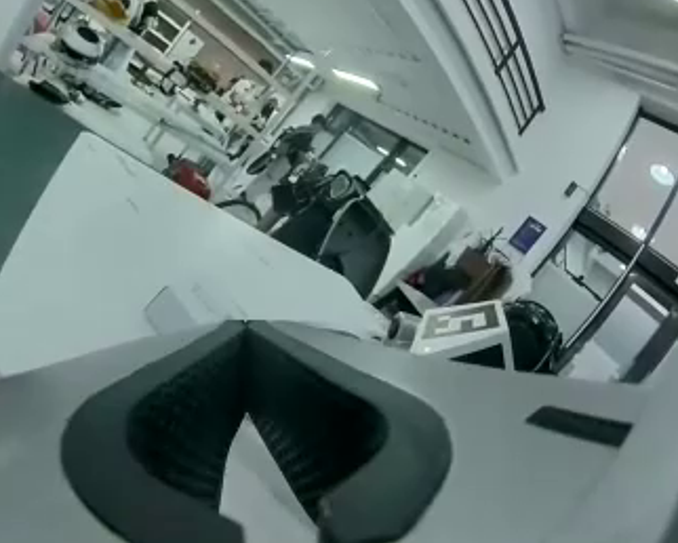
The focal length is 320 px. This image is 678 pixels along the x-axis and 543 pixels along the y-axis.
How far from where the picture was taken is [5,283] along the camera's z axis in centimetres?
13.9

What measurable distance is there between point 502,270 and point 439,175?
6.021 ft

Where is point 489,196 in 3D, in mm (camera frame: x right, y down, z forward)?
(2173, -944, 4538)

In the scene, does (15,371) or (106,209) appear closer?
(15,371)

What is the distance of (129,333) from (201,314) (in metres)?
0.061

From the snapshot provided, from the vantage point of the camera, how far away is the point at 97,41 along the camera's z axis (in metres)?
1.300

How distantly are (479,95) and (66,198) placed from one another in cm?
389.4

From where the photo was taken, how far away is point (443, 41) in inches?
98.25

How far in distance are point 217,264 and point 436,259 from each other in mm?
4231

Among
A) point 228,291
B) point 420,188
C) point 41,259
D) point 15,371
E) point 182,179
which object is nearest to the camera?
point 15,371

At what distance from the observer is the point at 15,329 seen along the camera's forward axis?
5.28 inches

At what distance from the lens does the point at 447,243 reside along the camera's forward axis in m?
4.568

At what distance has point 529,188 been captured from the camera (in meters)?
4.249

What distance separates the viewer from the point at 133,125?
2.816 metres

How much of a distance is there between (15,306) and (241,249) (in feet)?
1.190

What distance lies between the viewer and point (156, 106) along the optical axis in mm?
1936

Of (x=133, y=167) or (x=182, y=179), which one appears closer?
(x=133, y=167)

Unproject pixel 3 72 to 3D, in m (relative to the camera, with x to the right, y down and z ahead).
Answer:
(-2.161, -1.165, 1.027)

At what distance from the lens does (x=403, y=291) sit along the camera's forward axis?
158.2 cm

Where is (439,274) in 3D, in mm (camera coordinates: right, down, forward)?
(1228, 66, 4153)

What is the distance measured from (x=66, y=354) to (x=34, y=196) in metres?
1.393

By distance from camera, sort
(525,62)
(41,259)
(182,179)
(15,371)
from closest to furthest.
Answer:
(15,371) → (41,259) → (182,179) → (525,62)
